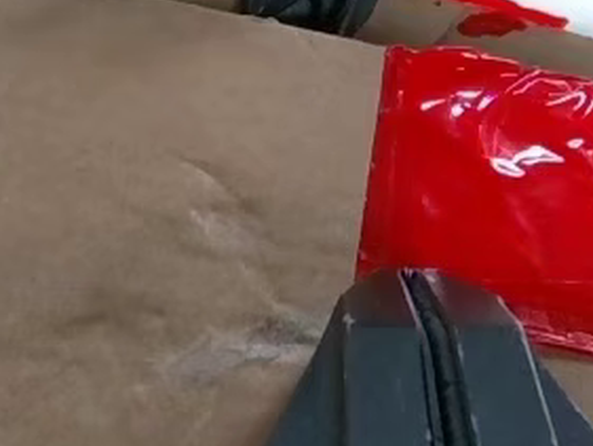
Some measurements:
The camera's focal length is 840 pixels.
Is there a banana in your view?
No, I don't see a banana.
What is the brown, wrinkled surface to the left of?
The shiny red packet.
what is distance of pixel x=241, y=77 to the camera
4.8 inches
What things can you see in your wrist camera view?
I can see a shiny red plastic-looking packet, a brown papery surface, my dark gripper jaws, and part of a black object and a red-and-white object at the top edge.
